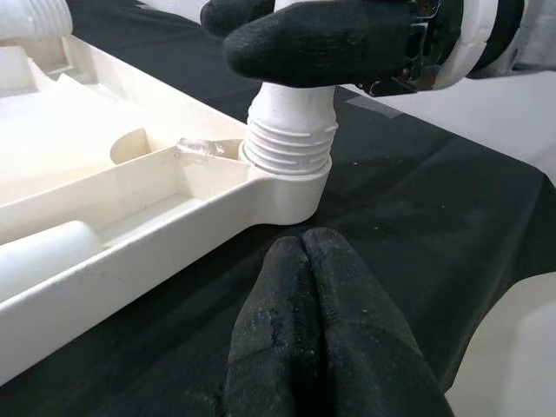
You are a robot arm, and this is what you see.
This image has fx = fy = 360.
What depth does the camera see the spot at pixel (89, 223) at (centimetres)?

19.4 centimetres

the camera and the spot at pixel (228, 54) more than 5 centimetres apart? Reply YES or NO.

YES

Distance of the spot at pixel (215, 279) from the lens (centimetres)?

18.9 centimetres

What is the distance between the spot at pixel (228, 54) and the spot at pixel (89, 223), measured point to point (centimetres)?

13.3 centimetres

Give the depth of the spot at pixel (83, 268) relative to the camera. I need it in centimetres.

13.3 centimetres

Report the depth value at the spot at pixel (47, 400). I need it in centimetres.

13.6 centimetres

